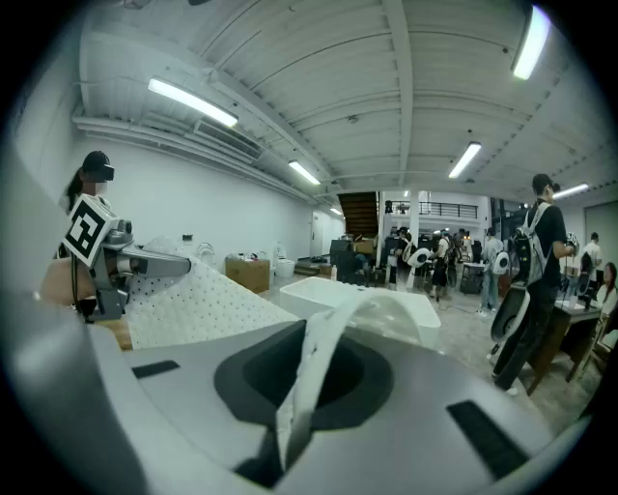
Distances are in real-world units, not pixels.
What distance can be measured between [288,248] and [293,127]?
140.29 inches

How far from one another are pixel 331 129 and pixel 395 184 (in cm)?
273.0

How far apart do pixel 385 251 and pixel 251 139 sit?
4.357m

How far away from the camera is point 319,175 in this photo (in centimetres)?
380.1

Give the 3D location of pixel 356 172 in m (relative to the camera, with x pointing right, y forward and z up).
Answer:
(1.194, 3.516, 2.012)

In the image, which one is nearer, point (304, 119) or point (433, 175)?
point (304, 119)

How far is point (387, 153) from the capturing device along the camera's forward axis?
2459 millimetres

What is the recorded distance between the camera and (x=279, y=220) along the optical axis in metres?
4.419

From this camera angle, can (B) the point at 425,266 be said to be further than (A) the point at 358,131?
Yes

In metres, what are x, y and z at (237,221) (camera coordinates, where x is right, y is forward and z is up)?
(-1.745, 3.152, 0.620)

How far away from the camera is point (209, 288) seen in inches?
7.86

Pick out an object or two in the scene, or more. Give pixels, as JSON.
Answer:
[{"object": "bathtub", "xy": [307, 298]}]

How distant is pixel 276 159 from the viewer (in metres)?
2.983

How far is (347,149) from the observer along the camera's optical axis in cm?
254.7

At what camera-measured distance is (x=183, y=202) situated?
209.0cm

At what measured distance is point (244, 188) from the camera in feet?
10.592

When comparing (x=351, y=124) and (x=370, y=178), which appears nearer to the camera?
(x=351, y=124)

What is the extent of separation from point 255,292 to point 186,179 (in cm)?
256.6
